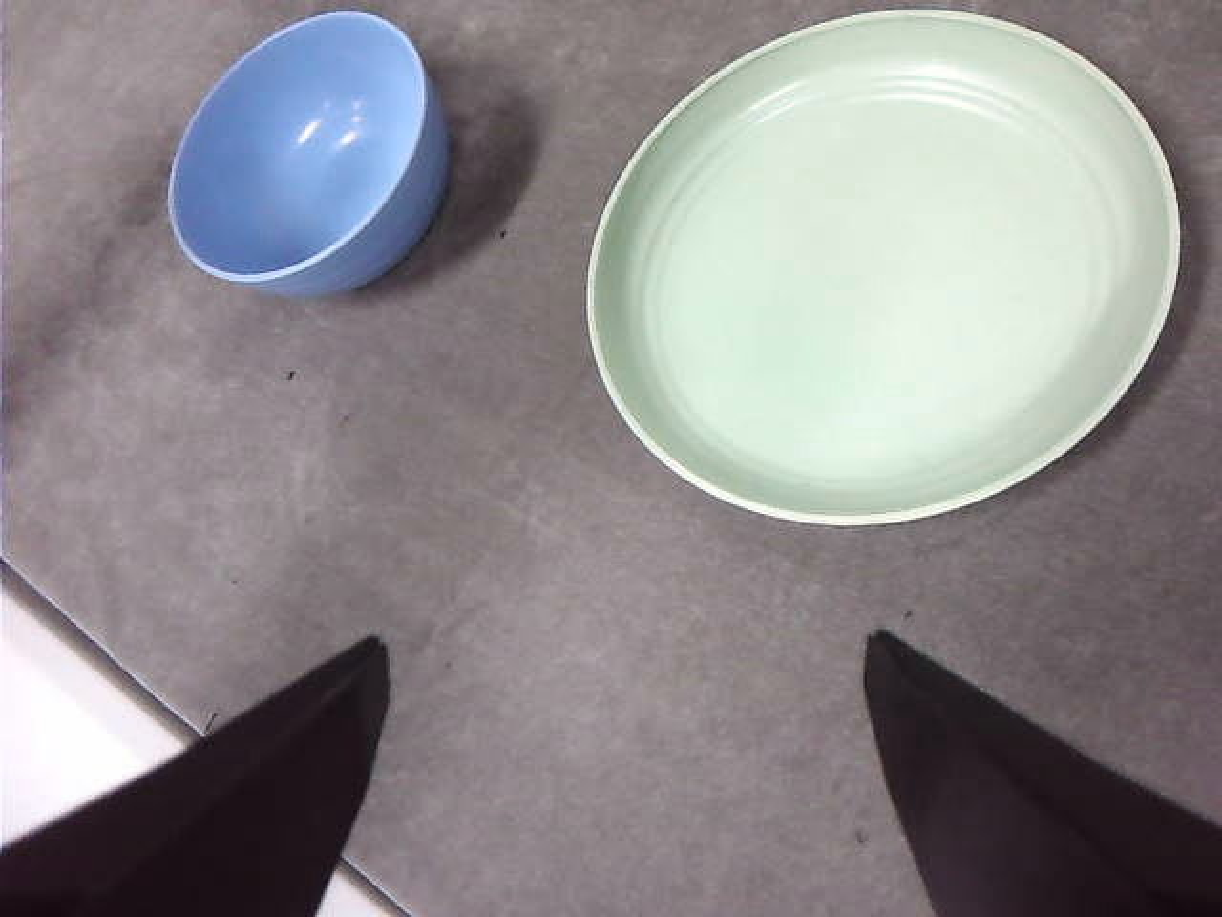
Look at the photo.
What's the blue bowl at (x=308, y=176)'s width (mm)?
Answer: About 131 millimeters across.
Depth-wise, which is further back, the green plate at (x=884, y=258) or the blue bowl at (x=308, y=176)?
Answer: The blue bowl lies farther out.
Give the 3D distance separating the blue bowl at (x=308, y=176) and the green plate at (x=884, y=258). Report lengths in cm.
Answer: ~28.6 centimeters
